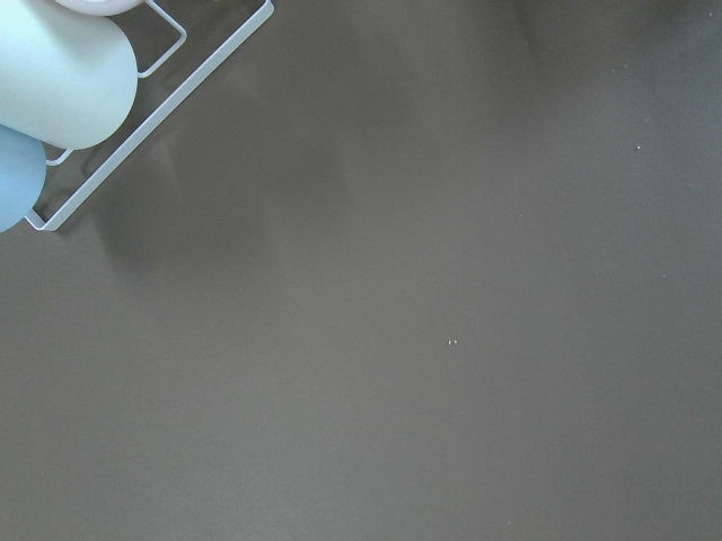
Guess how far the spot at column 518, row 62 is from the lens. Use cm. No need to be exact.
~35 centimetres.
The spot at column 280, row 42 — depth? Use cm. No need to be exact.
~36 centimetres.
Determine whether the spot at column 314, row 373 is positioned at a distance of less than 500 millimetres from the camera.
Yes.
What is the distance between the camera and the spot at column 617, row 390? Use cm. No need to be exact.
~35 centimetres.
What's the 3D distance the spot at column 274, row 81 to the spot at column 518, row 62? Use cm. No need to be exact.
~16 centimetres.
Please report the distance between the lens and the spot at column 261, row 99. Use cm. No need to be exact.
~36 centimetres.
